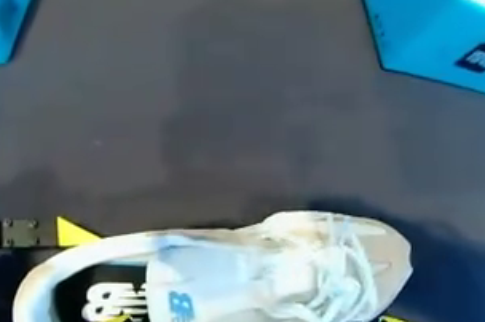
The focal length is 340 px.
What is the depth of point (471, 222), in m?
0.338
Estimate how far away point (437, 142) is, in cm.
34.4
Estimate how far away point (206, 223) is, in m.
0.276
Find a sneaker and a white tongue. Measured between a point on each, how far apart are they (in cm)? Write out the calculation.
Sneaker: pixel (278, 286), depth ~ 18.4 cm
White tongue: pixel (208, 290), depth ~ 17.4 cm
Difference in the image plane ~ 3.8 cm
Depth difference = 18.4 - 17.4 = 1.0 cm
Distance = sqrt(difference in the image plane**2 + depth difference**2) = sqrt(3.8**2 + 1.0**2) = 3.9 cm
